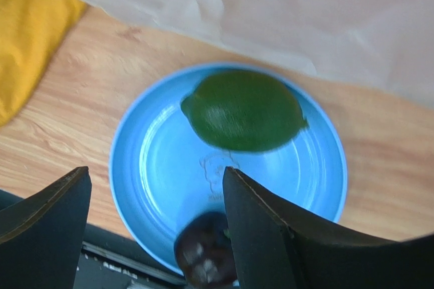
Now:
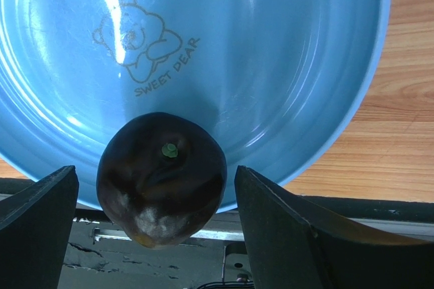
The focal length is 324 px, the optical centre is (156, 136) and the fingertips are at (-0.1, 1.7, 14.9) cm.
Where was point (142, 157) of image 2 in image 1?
[213, 231]
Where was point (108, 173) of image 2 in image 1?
[191, 234]
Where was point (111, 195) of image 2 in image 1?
[190, 246]
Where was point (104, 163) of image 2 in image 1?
[188, 229]
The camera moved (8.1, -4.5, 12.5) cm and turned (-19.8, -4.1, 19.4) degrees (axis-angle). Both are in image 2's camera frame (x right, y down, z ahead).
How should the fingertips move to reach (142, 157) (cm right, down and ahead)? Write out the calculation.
Same point in image 1: (213, 231)
Lens distortion: small
Corrected for the turn = (213, 231) rotated by (19.8, 4.1, -19.4) degrees = (244, 91)
Shift in x = 244 − 142 = 102 px
Pixels from centre = 244 − 156 = 88 px
Depth = (focal length × move right − pixels from centre × move ahead) ÷ shift = (324 × 8.1 − 88 × 12.5) ÷ 102 = (2624.4 − 1100) ÷ 102 = 1524.4 ÷ 102 = 14.9 cm
Right of the camera = (x − centre x) × depth ÷ focal length = (142 − 156) × 14.9 ÷ 324 = -0.6 cm
Down from the camera = (y − centre y) × depth ÷ focal length = (157 − 136) × 14.9 ÷ 324 = 1.0 cm
From the fingertips = (right, down, depth) − fingertips = (-0.6, 1.0, 14.9) − (-0.1, 1.7, 14.9) = (-0.5, -0.7, 0.0) cm
Is that point where the fingertips would close? maybe
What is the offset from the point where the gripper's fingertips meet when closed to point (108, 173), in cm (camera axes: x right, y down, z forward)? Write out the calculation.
Same point in image 1: (191, 234)
Lens distortion: small
Corrected for the turn = (191, 234) rotated by (19.8, 4.1, -19.4) degrees = (224, 101)
Shift in x = 224 − 108 = 116 px
Pixels from centre = 224 − 156 = 68 px
Depth = (focal length × move right − pixels from centre × move ahead) ÷ shift = (324 × 8.1 − 68 × 12.5) ÷ 116 = (2624.4 − 850) ÷ 116 = 1774.4 ÷ 116 = 15.3 cm
Right of the camera = (x − centre x) × depth ÷ focal length = (108 − 156) × 15.3 ÷ 324 = -2.3 cm
Down from the camera = (y − centre y) × depth ÷ focal length = (173 − 136) × 15.3 ÷ 324 = 1.7 cm
From the fingertips = (right, down, depth) − fingertips = (-2.3, 1.7, 15.3) − (-0.1, 1.7, 14.9) = (-2.2, 0.0, 0.4) cm
Is that point where the fingertips would close? maybe
